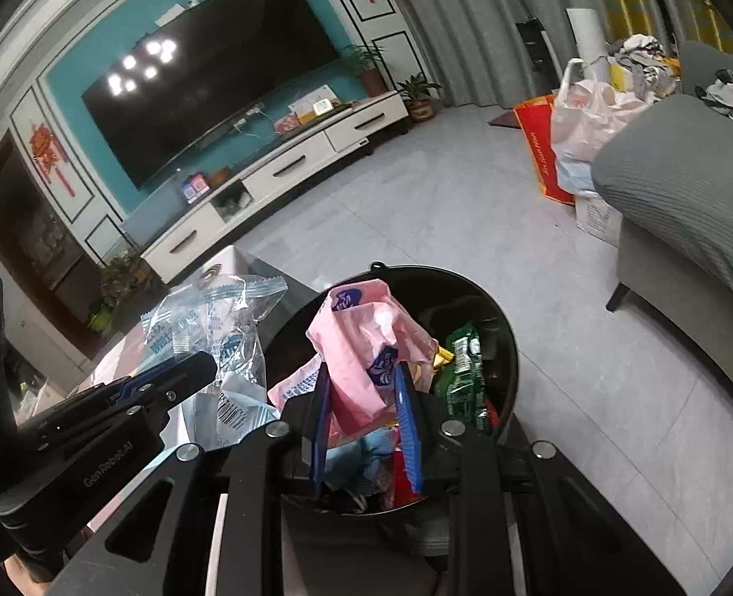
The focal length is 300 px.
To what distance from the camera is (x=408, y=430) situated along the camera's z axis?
8.2 centimetres

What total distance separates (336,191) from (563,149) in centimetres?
130.8

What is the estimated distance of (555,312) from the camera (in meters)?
0.622

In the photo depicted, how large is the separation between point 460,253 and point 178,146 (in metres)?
1.888

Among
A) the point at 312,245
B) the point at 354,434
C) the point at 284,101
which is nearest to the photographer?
the point at 354,434

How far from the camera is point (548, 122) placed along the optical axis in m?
0.679

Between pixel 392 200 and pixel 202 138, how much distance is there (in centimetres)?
140.4

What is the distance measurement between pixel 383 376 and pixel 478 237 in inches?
35.45

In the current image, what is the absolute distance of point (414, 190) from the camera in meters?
1.304

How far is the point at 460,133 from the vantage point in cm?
160.7

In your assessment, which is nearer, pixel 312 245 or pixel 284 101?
pixel 312 245

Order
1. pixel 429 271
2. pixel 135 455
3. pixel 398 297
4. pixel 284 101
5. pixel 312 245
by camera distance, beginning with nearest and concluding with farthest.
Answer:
pixel 135 455, pixel 429 271, pixel 398 297, pixel 312 245, pixel 284 101

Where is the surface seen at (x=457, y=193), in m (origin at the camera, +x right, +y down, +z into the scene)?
(0.372, -0.429, 1.149)

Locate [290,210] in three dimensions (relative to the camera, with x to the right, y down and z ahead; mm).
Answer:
(-476, -547, 1798)

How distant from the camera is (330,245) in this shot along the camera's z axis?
4.200 feet

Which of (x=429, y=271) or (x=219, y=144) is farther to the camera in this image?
(x=219, y=144)

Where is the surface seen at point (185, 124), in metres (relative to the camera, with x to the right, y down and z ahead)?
(-1.198, -1.145, 1.491)

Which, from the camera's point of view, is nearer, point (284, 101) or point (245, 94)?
point (245, 94)

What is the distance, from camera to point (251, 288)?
16.4cm

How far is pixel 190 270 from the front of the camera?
1.798m

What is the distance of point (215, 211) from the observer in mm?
1669

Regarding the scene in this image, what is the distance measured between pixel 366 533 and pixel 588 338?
591mm

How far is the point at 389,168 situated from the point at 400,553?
169.7cm
